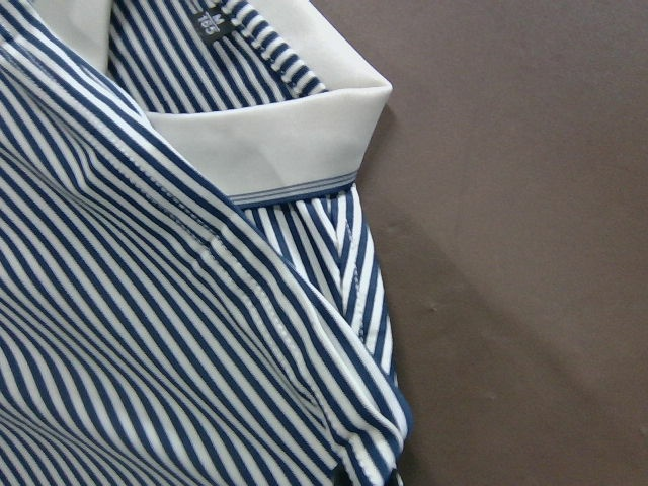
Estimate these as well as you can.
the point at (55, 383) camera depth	191 millimeters.
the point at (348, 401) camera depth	163 millimeters.
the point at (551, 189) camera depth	184 millimeters.
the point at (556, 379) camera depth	178 millimeters.
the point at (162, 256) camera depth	190 millimeters.
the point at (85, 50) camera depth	209 millimeters.
